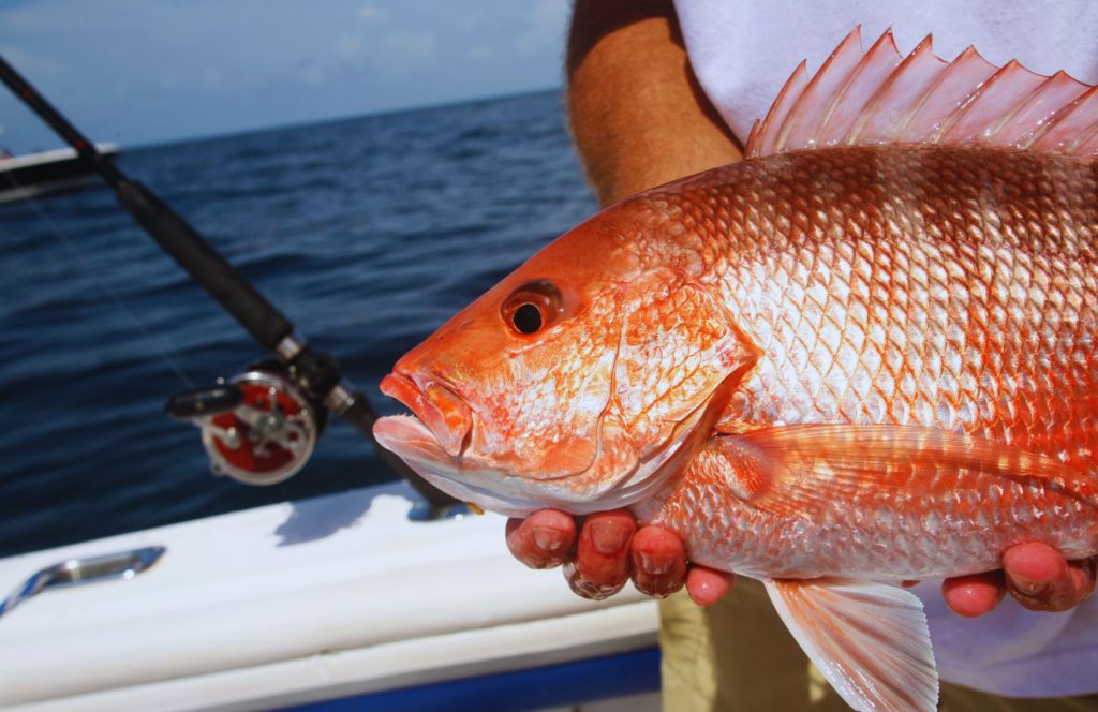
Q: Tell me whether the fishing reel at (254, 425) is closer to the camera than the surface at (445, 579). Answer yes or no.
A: no
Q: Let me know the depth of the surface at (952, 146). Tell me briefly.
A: Roughly 60.9 centimetres from the viewpoint.
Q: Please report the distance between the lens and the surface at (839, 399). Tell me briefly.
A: 54.6 centimetres, roughly.
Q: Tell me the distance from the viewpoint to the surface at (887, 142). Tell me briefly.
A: Maybe 62.0 centimetres.
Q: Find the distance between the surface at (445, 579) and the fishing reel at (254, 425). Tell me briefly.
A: Straight line: 29.3 centimetres.
